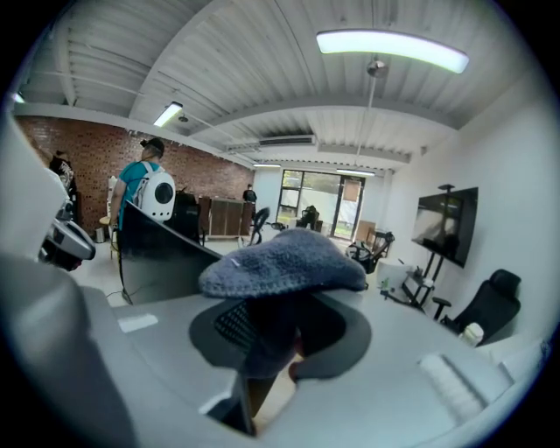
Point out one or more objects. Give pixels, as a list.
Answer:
- grey-blue cloth (282, 262)
- teal shirt (129, 174)

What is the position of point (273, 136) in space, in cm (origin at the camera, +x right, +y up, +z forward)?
(-22.5, 217.8, 314.5)

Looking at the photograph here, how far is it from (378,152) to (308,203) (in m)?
3.102

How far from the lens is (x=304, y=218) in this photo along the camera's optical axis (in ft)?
11.511

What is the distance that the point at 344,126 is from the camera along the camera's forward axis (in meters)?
2.123

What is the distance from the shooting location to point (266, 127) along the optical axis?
269.6 cm

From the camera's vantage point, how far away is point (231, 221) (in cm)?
298.8

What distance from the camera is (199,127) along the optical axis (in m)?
2.665

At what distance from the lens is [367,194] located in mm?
4116

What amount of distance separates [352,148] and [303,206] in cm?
293.0

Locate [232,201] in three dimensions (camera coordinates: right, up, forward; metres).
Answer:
(-1.141, 0.411, 2.913)

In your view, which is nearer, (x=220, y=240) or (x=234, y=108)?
(x=234, y=108)

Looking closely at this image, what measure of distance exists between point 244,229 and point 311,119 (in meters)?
2.830

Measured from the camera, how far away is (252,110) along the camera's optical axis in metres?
1.958

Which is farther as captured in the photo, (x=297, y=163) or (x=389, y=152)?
(x=297, y=163)

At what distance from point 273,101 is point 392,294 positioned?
3.737 meters

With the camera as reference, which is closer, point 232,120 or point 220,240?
point 232,120

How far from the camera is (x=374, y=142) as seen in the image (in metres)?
2.336
